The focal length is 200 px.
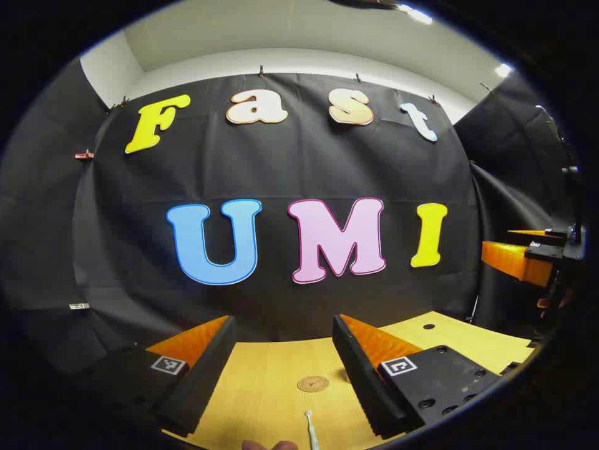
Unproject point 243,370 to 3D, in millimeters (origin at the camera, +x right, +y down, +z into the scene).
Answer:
(-178, 549, 475)

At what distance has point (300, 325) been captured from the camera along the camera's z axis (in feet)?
2.320

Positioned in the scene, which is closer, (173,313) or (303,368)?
(303,368)

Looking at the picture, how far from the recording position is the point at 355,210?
0.703m

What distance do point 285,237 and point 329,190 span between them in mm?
242

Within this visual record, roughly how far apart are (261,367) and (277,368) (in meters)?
0.058

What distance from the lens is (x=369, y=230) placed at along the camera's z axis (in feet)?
2.315

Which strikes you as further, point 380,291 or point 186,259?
point 380,291

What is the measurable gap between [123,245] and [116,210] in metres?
0.175

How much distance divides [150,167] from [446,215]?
1306 mm

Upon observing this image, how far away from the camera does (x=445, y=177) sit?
74.8 cm

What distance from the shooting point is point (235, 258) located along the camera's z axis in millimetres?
642

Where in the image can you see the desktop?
[274,387]

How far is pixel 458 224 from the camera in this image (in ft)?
2.509

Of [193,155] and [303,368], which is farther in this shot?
[193,155]

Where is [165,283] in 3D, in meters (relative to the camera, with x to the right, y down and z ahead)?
(-0.508, 0.251, 0.608)

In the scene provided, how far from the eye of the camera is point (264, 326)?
2.273 feet

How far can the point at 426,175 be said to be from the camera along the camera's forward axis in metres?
0.739
